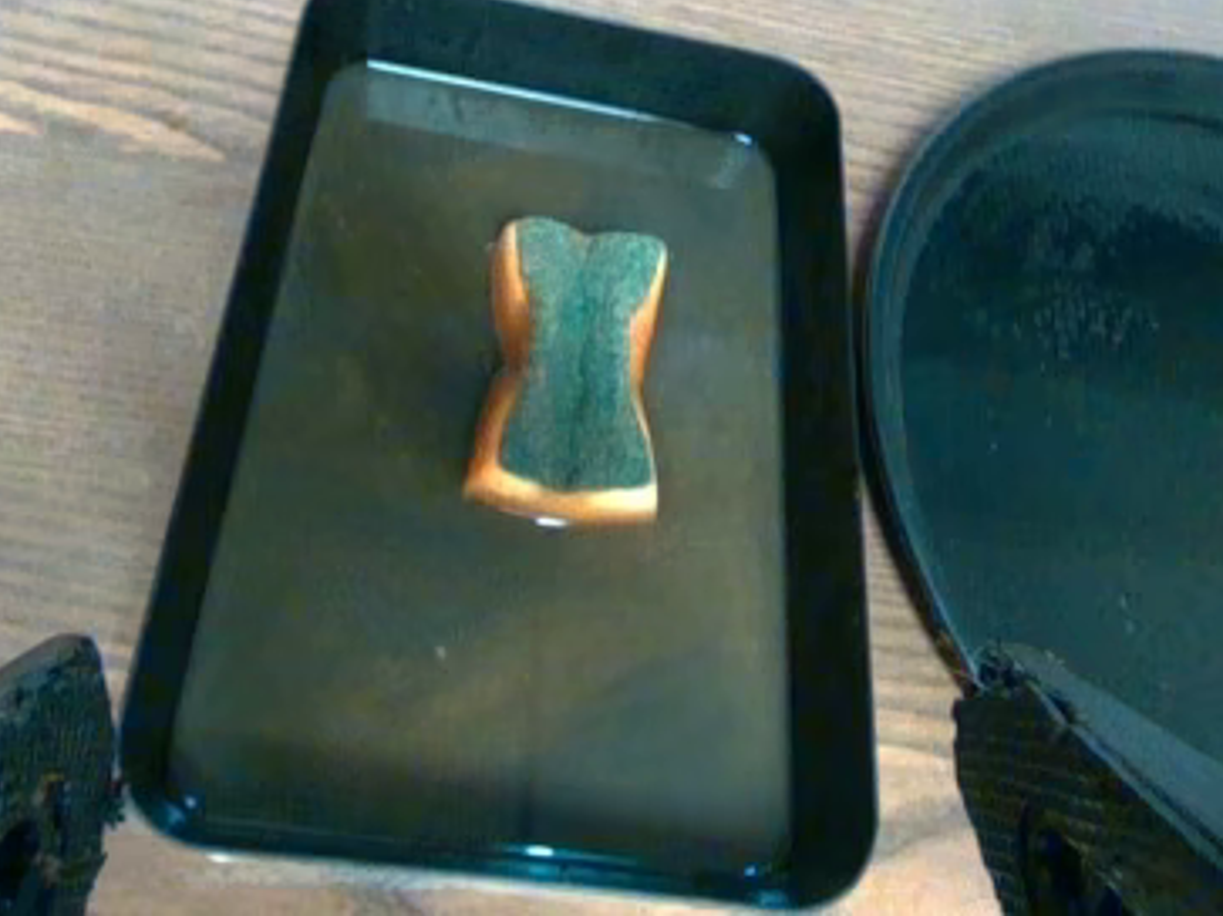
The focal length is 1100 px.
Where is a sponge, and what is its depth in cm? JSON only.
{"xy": [581, 365], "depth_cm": 32.9}
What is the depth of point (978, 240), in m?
0.416
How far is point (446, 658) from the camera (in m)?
0.307
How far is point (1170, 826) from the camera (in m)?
0.067
